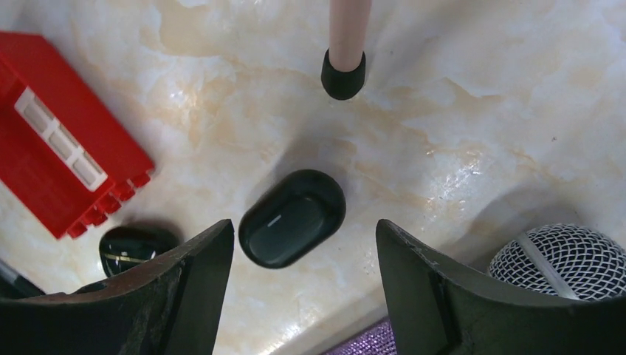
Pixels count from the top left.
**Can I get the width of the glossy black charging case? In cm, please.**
About 3.7 centimetres.

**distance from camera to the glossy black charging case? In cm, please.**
About 16.2 centimetres.

